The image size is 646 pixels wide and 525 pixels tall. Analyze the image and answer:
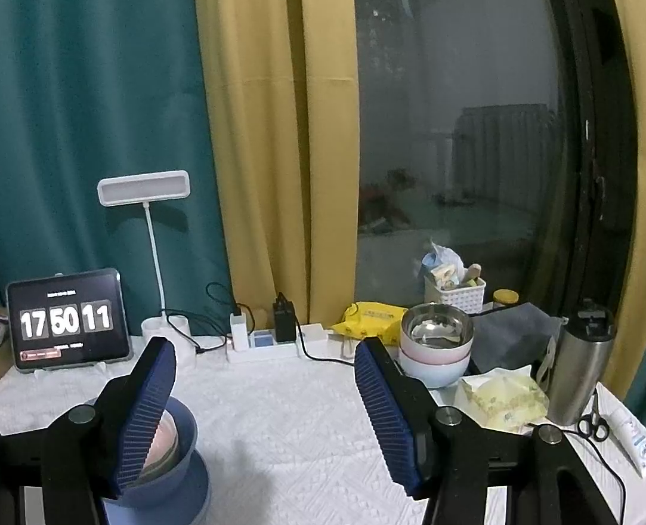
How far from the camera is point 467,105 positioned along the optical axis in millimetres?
890

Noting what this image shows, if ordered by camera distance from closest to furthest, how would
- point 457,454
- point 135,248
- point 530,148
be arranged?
point 457,454 → point 135,248 → point 530,148

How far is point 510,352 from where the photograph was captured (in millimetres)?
542

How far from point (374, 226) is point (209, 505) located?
71.9cm

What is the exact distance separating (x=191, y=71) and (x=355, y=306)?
53.2cm

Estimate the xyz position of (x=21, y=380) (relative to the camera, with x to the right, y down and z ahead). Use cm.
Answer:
(-54.7, 23.6, 48.6)

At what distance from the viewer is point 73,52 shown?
1.536 ft

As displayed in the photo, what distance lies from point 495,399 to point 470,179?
0.723m

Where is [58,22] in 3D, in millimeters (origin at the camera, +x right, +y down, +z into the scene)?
(-471, -446, 434)

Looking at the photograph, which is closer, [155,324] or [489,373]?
[489,373]

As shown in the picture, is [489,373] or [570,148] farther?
[570,148]

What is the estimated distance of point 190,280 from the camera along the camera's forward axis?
690 millimetres

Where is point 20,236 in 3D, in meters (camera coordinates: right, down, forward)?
(-0.599, -0.045, 0.549)

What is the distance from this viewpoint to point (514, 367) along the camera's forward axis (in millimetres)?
514

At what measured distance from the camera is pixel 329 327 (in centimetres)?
73.5

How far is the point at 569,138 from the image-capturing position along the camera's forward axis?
96.4 cm

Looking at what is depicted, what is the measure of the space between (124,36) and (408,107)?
2.129 feet

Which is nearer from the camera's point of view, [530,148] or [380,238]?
[380,238]

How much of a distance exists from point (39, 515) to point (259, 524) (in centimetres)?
27.0

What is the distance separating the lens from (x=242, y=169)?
0.555 metres

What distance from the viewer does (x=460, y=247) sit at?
1059mm

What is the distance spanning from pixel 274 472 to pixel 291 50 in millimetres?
638

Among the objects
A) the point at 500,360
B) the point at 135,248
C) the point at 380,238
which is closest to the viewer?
the point at 500,360
